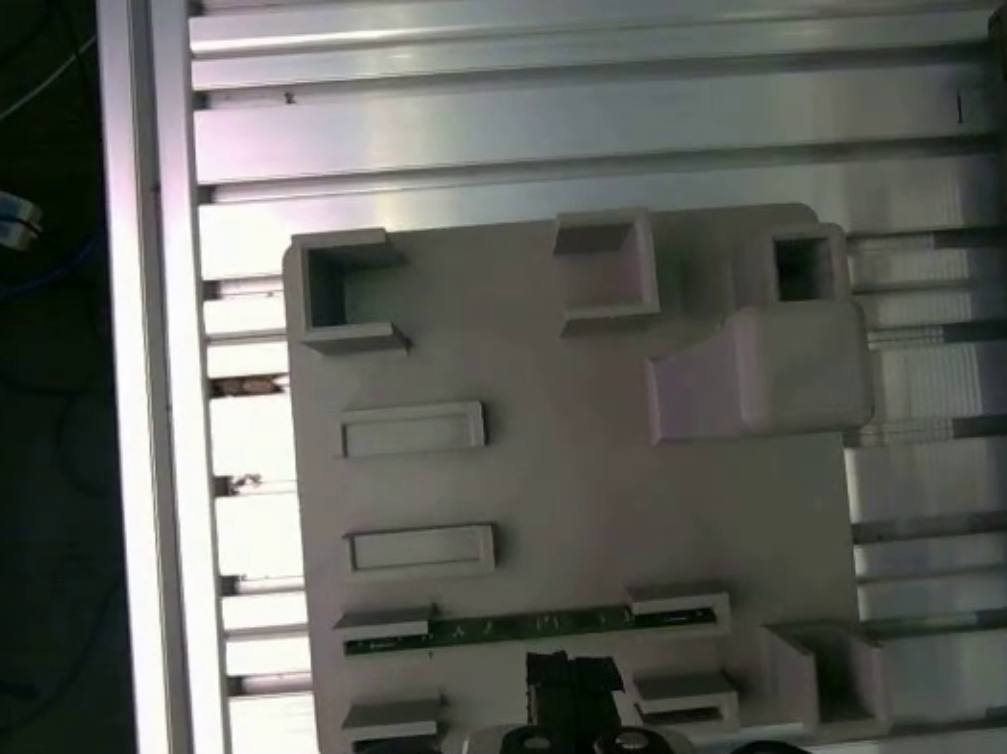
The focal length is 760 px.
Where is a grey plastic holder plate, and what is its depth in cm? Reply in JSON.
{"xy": [539, 503], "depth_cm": 29.9}
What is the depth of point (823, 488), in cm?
30.5
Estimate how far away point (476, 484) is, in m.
0.299
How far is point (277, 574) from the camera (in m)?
0.305
